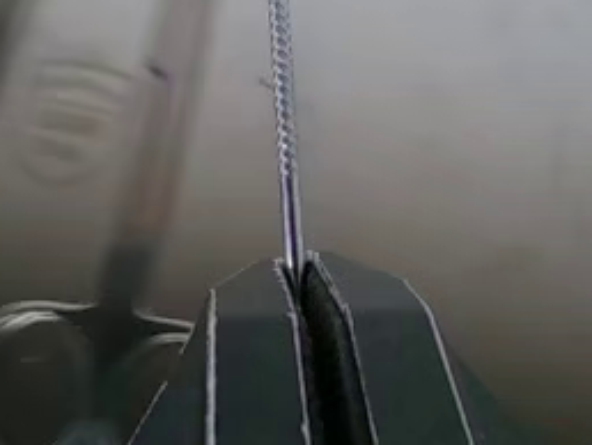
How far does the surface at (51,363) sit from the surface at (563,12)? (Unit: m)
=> roughly 0.107 metres
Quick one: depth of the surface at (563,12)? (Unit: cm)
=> roughly 16.3 centimetres
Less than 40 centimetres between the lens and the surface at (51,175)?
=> yes
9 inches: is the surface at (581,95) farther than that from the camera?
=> no
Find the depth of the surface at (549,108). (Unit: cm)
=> roughly 15.5 centimetres
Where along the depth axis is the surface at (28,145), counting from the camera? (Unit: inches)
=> roughly 6.0 inches
